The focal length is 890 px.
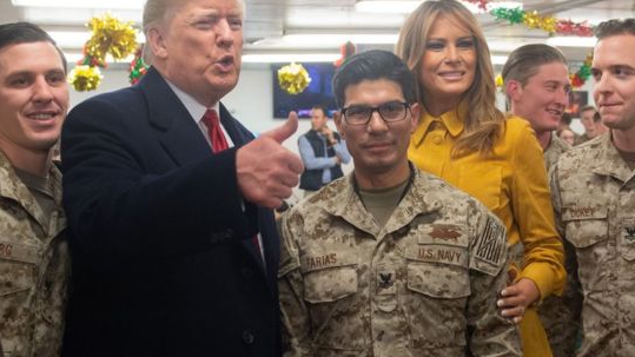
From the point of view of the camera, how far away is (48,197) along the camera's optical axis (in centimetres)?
237

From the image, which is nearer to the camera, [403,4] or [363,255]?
[363,255]

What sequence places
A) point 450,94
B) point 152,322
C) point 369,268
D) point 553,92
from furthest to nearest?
1. point 553,92
2. point 450,94
3. point 369,268
4. point 152,322

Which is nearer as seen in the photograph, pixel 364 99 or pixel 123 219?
pixel 123 219

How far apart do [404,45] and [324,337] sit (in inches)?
39.0

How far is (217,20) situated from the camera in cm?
206

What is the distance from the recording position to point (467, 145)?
267cm

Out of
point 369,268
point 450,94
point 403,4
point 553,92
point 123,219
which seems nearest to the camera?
point 123,219

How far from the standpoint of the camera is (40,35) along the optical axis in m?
2.42

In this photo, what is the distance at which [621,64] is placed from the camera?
9.48ft

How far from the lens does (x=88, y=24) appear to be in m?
6.66

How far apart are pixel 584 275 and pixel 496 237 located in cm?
73

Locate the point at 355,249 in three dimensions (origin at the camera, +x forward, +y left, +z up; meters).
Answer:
(2.33, -0.10, -0.19)

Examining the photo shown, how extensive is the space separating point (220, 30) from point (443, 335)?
0.95m

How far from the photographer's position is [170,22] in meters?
2.08

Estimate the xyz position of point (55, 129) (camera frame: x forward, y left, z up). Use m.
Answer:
(2.38, 0.70, 0.13)

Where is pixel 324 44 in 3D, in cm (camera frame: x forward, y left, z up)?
(1362, -11, 206)

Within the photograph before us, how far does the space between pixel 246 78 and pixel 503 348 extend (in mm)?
15738

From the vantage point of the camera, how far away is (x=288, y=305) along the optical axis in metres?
2.33

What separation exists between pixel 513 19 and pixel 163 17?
725 centimetres

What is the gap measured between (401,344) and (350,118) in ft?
1.98

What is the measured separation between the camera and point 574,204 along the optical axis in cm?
298

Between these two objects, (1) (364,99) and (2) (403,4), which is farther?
(2) (403,4)
